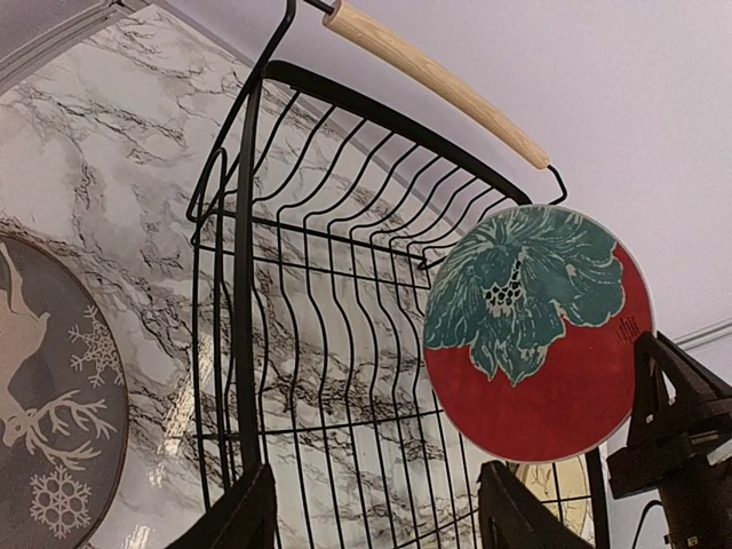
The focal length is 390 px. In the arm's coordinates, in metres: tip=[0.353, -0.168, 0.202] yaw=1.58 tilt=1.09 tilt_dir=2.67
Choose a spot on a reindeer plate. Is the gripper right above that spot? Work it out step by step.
Reindeer plate: at (62, 380)
Where the gripper would land: (188, 465)
Offset right in the image: about -0.094 m
Offset up in the image: about 0.037 m
Image right, in the arm's axes = (cos(yaw), sin(yaw)) = (cos(1.58), sin(1.58)) = (-0.009, 1.000)
Image up, in the arm's axes = (-sin(yaw), cos(yaw)) = (-1.000, -0.009)
Move = offset right * image right + offset up * image up = -0.094 * (-0.009, 1.000) + 0.037 * (-1.000, -0.009) = (-0.036, -0.094) m
Target = tip + move = (0.353, -0.168) + (-0.036, -0.094) = (0.317, -0.262) m
Length of the move = sqrt((-0.036)^2 + (-0.094)^2) = 0.101 m
Lined up (within 0.02 m)? 0.101 >= 0.02, so no
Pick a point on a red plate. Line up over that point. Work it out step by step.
Red plate: at (540, 303)
Where the gripper would land: (188, 465)
Offset right in the image: about 0.213 m
Offset up in the image: about 0.127 m
Image right, in the arm's axes = (cos(yaw), sin(yaw)) = (cos(1.58), sin(1.58)) = (-0.009, 1.000)
Image up, in the arm's axes = (-sin(yaw), cos(yaw)) = (-1.000, -0.009)
Move = offset right * image right + offset up * image up = 0.213 * (-0.009, 1.000) + 0.127 * (-1.000, -0.009) = (-0.129, 0.212) m
Target = tip + move = (0.353, -0.168) + (-0.129, 0.212) = (0.224, 0.044) m
Length of the move = sqrt((-0.129)^2 + 0.212^2) = 0.248 m
Lined up to begin with (within 0.02 m)? 0.248 >= 0.02, so no
